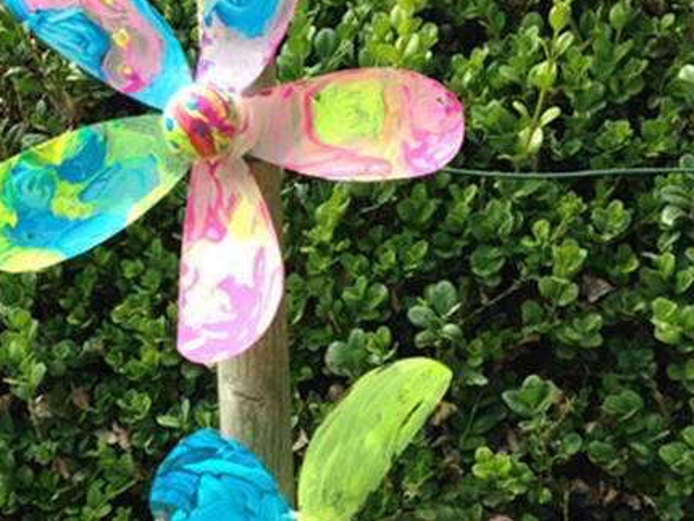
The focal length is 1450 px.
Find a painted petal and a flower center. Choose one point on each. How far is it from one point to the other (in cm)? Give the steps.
Painted petal: pixel (66, 194), depth ≈ 112.1 cm
Flower center: pixel (202, 121), depth ≈ 107.6 cm
Difference in the image plane ≈ 12.0 cm
Depth difference = 112.1 − 107.6 = 4.5 cm
Total distance = √(difference in the image plane² + depth difference²) = √(12.0² + 4.5²) = 12.8 cm
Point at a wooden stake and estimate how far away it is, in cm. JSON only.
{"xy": [263, 366], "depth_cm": 113.3}
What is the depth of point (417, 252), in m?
1.50
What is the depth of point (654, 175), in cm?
148.9
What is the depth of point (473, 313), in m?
1.52
